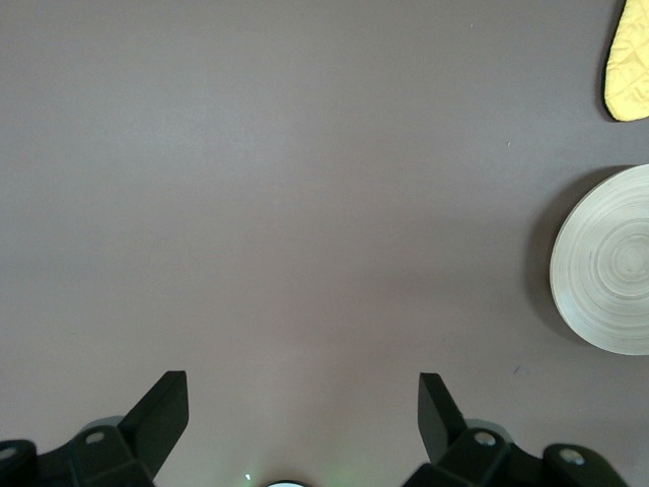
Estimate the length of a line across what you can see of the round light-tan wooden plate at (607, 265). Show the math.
Physical size: about 26.3 cm
Edge pixels: (599, 185), (599, 347)
Size in pixels = 347 - 185 = 162 px
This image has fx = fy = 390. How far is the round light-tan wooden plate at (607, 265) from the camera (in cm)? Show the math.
Depth = focal length * physical size / size in pixels = 390 * 26.3 / 162 = 63.3 cm
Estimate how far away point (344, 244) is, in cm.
63.4
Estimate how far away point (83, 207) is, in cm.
63.3
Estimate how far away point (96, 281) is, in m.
0.66
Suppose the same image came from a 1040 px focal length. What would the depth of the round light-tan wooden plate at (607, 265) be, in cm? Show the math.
Depth = focal length * physical size / size in pixels = 1040 * 26.3 / 162 = 168.8 cm
